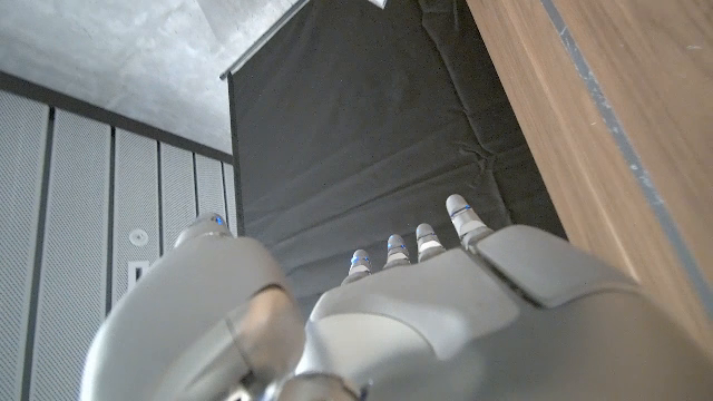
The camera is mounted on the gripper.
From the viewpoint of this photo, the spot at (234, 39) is 106 cm away.
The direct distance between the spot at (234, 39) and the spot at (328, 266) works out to 100 cm.
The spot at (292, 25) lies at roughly 93 cm from the camera.
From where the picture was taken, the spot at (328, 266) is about 66 cm away.
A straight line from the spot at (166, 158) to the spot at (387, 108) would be 132 cm long.
